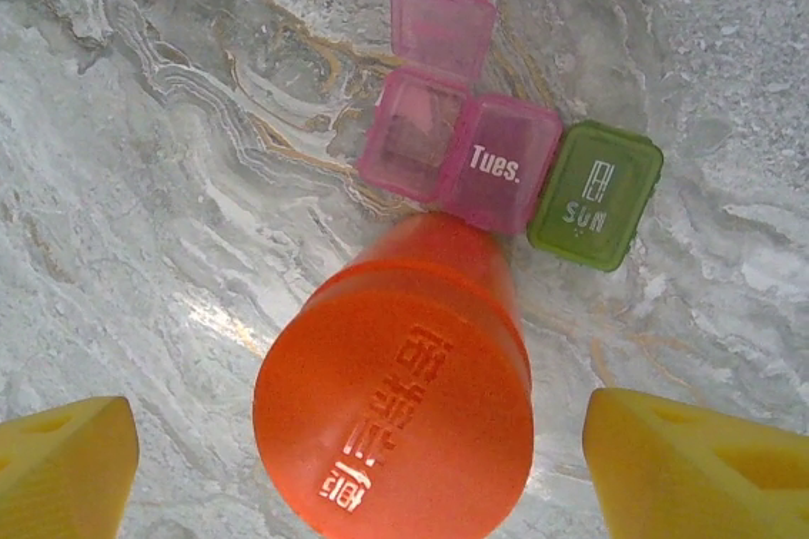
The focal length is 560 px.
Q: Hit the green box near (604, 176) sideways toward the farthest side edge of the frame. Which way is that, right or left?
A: left
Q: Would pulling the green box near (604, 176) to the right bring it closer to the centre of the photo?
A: no
